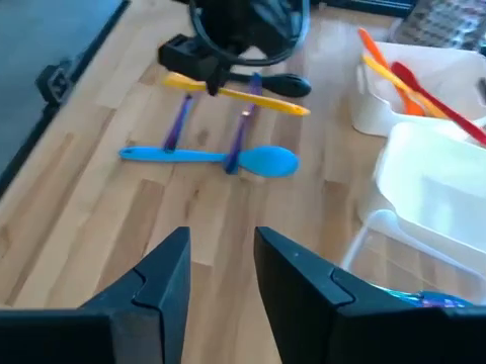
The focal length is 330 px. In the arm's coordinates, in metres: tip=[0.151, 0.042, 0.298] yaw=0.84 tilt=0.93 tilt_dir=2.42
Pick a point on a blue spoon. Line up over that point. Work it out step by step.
Blue spoon: at (215, 156)
Going straight down, the gripper lands at: (207, 346)
Offset right in the picture ≈ 0.016 m
Offset up in the picture ≈ 0.263 m
Picture right, in the arm's axes = (cos(yaw), sin(yaw)) = (cos(0.84), sin(0.84)) = (0.667, 0.745)
Picture up, in the arm's axes = (-sin(yaw), cos(yaw)) = (-0.745, 0.667)
Move = offset right * picture right + offset up * picture up = 0.016 * (0.667, 0.745) + 0.263 * (-0.745, 0.667) = (-0.185, 0.187) m
New position = tip + move = (0.151, 0.042) + (-0.185, 0.187) = (-0.034, 0.229) m
Distance to move = sqrt((-0.185)^2 + 0.187^2) = 0.263 m
Lined up already (within 0.02 m)? 0.263 >= 0.02, so no
